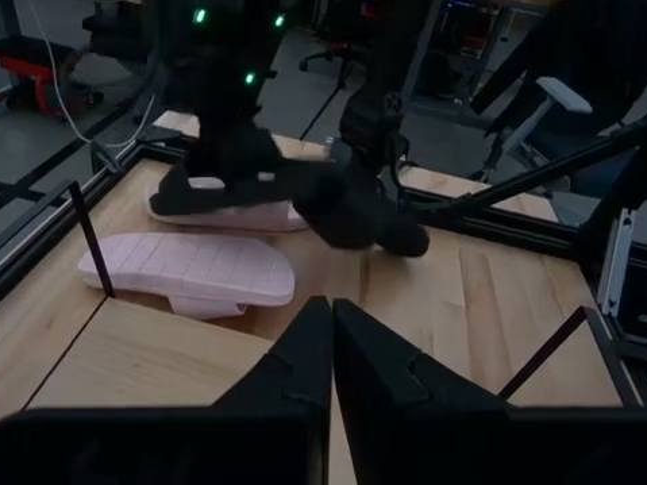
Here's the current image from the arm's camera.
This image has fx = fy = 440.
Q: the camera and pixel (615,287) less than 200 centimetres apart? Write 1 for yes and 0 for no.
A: 1
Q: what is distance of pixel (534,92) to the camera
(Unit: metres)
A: 1.966 metres
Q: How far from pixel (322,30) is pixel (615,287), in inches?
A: 147.8 inches
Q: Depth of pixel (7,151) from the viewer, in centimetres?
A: 210.7 centimetres
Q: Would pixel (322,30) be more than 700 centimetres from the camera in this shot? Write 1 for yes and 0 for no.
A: 0
